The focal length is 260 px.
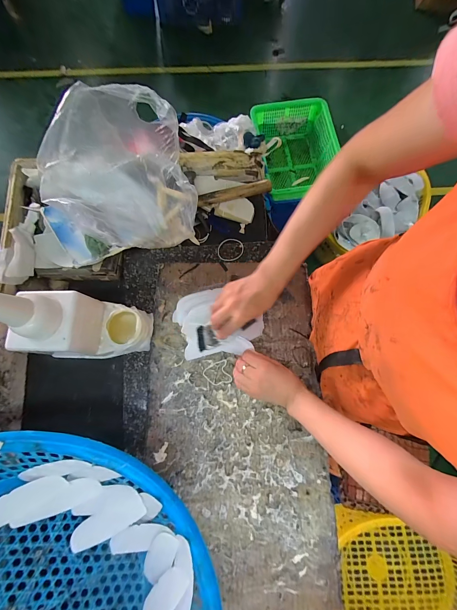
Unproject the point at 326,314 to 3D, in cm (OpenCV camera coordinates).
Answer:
(16.2, 1.5, 43.6)

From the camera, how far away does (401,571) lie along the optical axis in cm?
84.7

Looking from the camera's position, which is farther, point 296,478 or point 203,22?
point 203,22

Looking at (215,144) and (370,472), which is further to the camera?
(215,144)

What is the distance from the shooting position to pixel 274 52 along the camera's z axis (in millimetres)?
1663

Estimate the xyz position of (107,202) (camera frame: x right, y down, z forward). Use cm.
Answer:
(-23.9, -20.2, 52.2)

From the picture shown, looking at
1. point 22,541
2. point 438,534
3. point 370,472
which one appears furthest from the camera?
point 22,541

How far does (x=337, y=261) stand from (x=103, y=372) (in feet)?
1.642

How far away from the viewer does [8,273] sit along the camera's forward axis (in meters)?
0.475

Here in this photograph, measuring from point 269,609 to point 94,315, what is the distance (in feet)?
1.876

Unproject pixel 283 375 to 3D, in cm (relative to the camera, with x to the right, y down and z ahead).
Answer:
(9.3, 12.1, 44.9)

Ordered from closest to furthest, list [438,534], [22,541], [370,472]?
[438,534] → [370,472] → [22,541]

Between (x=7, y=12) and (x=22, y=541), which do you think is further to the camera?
(x=7, y=12)

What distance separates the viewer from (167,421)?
19.29 inches

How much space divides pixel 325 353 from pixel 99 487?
408 millimetres

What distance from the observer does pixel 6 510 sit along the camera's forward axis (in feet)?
1.254

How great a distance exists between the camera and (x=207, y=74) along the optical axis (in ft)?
5.312

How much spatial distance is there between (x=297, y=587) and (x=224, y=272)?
0.565 meters

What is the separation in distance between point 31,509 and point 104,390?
0.195 meters

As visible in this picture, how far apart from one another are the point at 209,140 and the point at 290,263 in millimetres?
608

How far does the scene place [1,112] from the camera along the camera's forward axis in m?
1.379

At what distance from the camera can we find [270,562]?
0.438 metres

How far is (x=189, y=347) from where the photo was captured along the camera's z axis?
521mm
